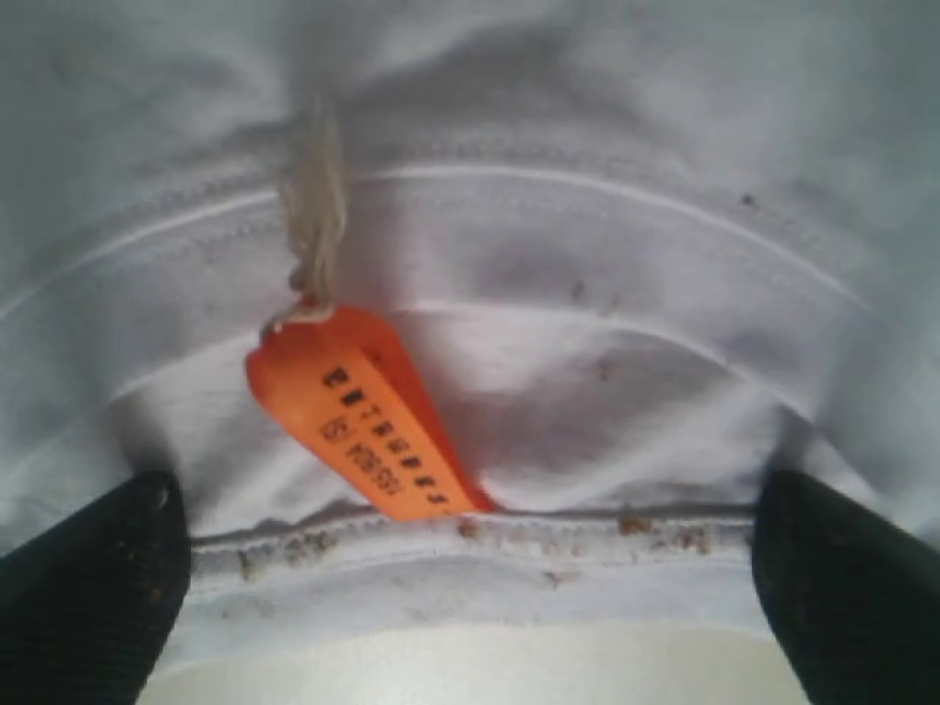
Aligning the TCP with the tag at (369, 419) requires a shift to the left.
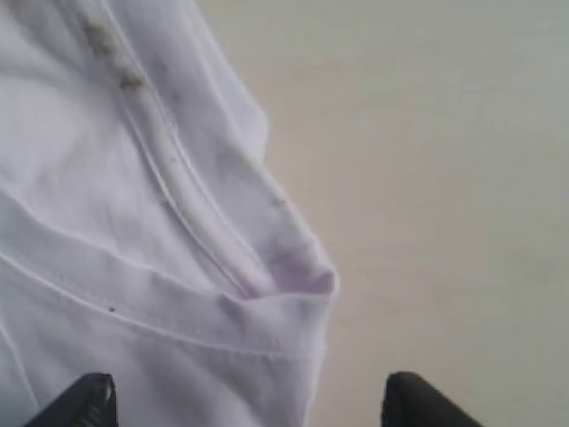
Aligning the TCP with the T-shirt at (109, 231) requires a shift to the left.
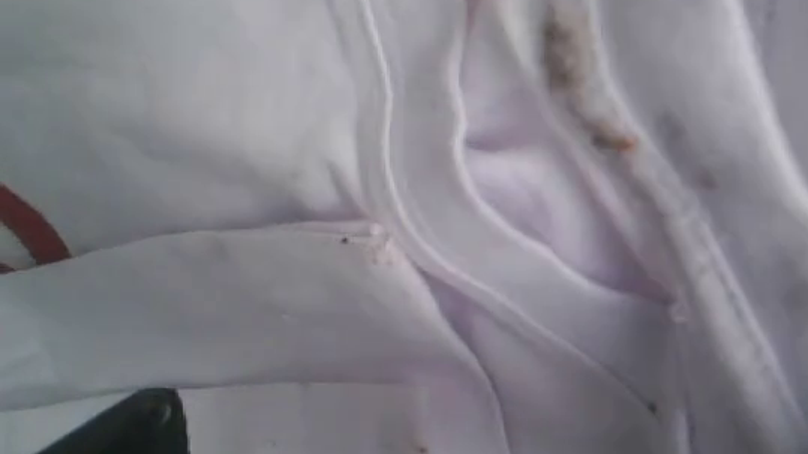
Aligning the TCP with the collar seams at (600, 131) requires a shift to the right.
